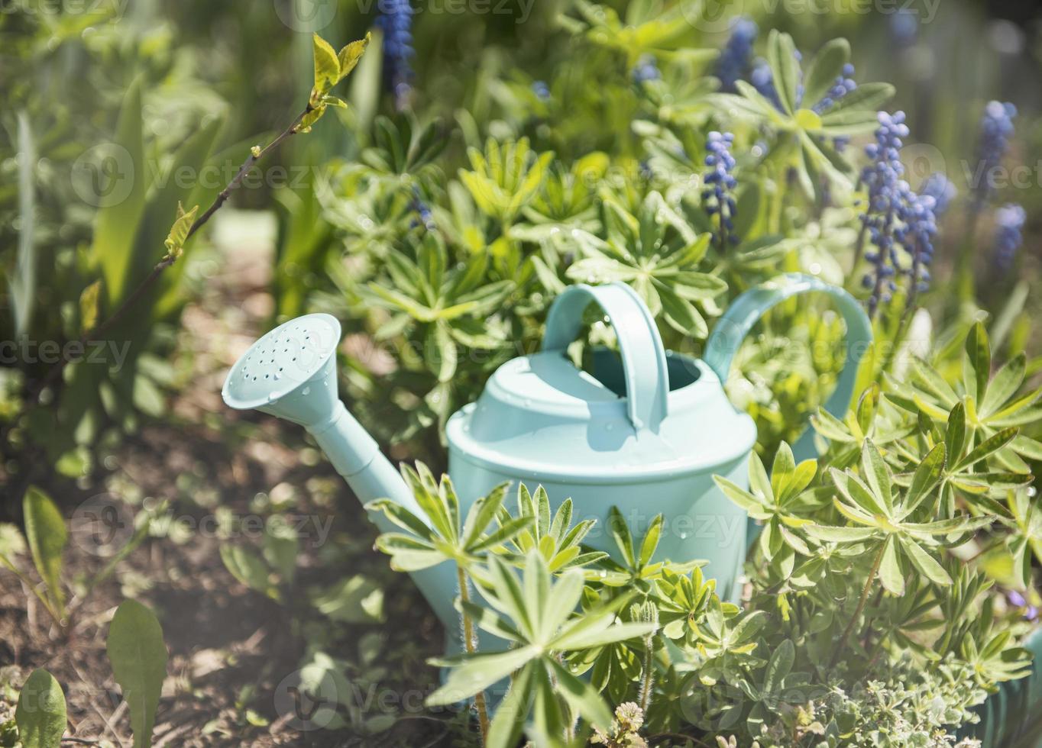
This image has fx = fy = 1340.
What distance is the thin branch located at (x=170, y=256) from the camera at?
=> 0.424 metres
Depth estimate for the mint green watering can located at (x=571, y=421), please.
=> 0.419 metres
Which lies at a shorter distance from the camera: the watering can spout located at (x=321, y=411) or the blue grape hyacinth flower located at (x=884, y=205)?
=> the watering can spout
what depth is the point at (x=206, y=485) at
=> 0.585 metres
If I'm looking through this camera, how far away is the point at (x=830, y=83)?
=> 0.486 metres
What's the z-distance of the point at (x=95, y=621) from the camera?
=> 0.502 metres
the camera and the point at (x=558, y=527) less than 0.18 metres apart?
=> no
